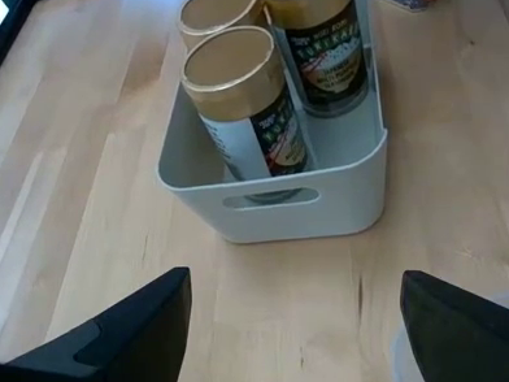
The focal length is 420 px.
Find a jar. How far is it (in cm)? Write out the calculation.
Location: (225, 4)
Edges: (178, 22), (261, 0)
Apparent size = sqrt((261 - 178)^2 + (22 - 0)^2) = 86 px
Physical size ≈ 5.8 cm
Distance = focal length * physical size / apparent size = 420 * 5.8 / 86 = 28.3 cm
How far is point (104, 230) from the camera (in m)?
0.366
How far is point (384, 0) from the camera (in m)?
0.404
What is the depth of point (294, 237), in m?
0.291
